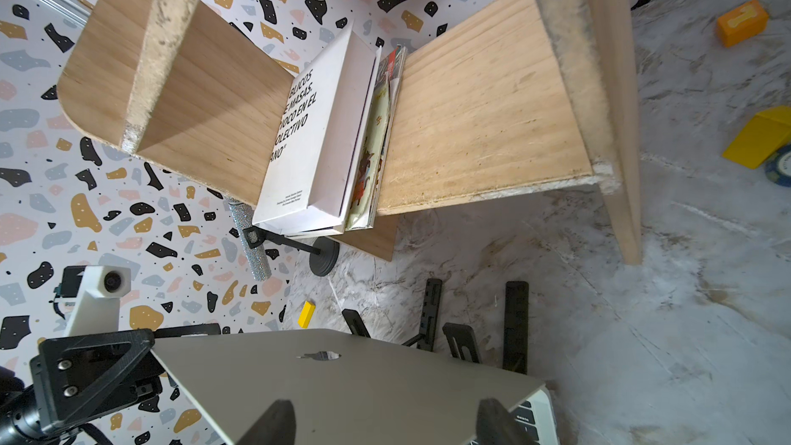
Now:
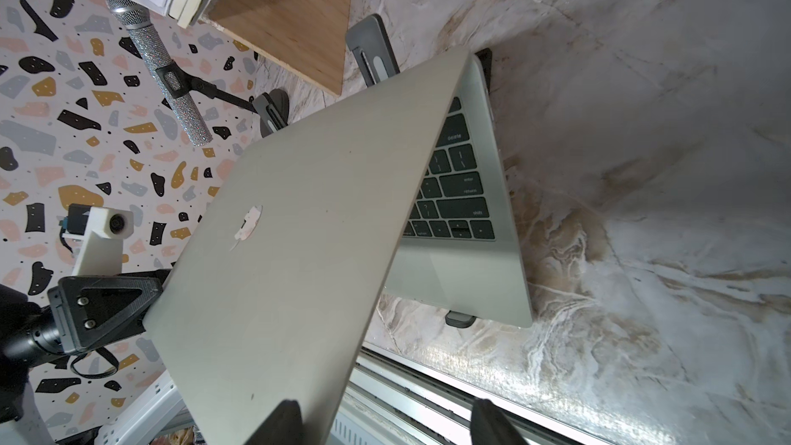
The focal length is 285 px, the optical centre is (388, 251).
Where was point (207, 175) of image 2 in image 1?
[253, 291]
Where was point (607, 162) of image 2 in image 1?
[633, 419]
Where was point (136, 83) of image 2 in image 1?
[212, 218]
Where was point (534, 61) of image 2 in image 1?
[564, 307]
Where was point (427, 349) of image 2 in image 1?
out of view
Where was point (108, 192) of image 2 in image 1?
[169, 310]
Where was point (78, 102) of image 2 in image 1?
[164, 235]
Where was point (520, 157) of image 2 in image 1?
[558, 385]
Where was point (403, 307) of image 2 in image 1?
out of view
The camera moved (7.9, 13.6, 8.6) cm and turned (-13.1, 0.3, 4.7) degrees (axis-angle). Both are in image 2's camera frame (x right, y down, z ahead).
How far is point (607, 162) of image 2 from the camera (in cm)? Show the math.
Match in image 1: (633, 419)
Lens distortion: small, but non-square pixels can throw off triangulation
Depth by eye ≈ 23.1 cm
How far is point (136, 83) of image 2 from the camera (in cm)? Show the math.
Match in image 1: (212, 218)
Lens distortion: small, but non-square pixels can throw off triangulation
Depth by eye ≈ 63.5 cm
